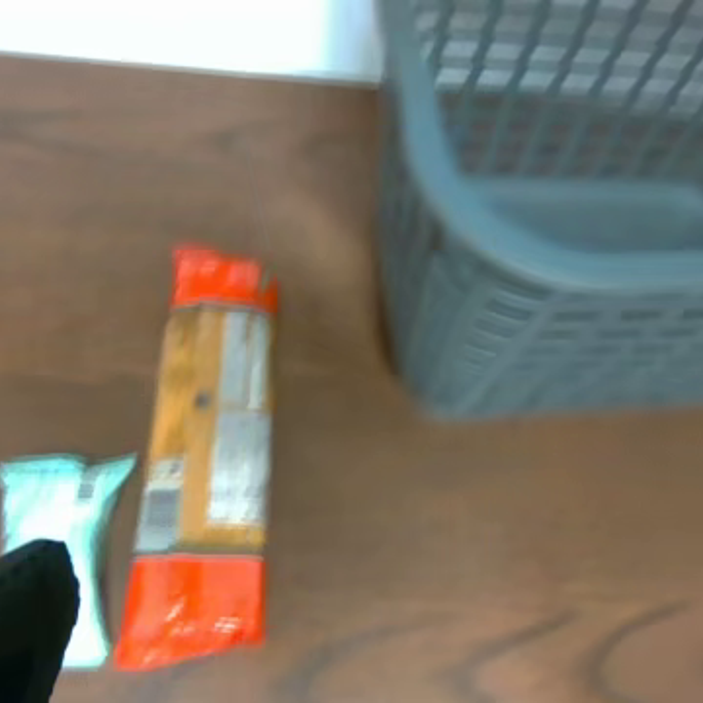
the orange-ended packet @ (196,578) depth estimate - 39.8 centimeters
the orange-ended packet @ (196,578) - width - 8.1 centimeters
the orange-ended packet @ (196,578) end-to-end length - 28.1 centimeters
